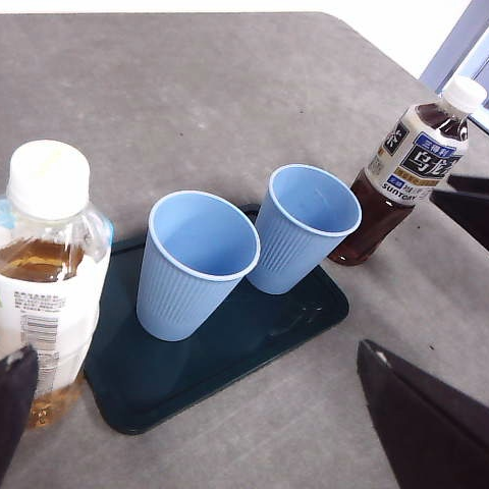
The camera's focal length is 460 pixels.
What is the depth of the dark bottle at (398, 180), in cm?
43.4
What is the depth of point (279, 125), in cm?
65.6
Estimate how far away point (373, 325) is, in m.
0.47
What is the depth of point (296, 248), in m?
0.38
